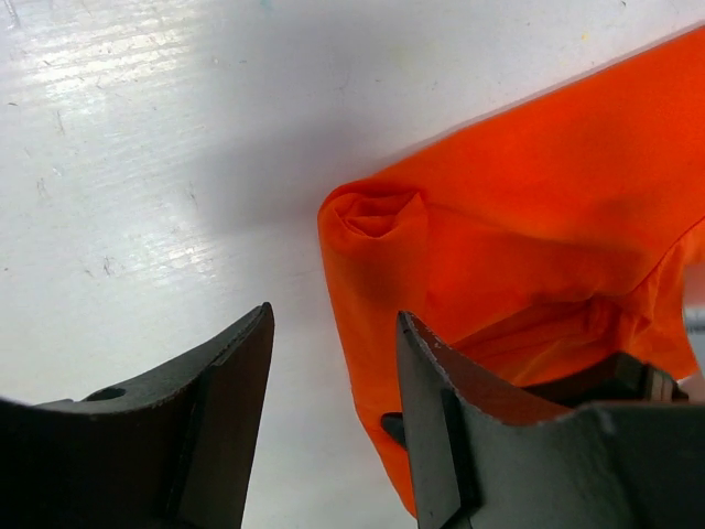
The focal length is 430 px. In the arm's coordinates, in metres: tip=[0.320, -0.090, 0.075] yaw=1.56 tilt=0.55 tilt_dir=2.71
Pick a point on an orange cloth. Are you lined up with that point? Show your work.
Orange cloth: pixel (537, 236)
Going straight down, the gripper lands at: (306, 253)
Offset right in the picture ≈ 0.123 m
Offset up in the picture ≈ 0.001 m
Picture right, in the arm's axes = (cos(yaw), sin(yaw)) = (cos(1.56), sin(1.56)) = (0.011, 1.000)
Picture up, in the arm's axes = (-sin(yaw), cos(yaw)) = (-1.000, 0.011)
Move = offset right × picture right + offset up × picture up = 0.123 × (0.011, 1.000) + 0.001 × (-1.000, 0.011) = (0.000, 0.123) m
Target = tip + move = (0.320, -0.090) + (0.000, 0.123) = (0.320, 0.033) m
Length of the move = √(0.000² + 0.123²) = 0.123 m
Lined up (within 0.02 m)? 0.123 ≥ 0.02, so no
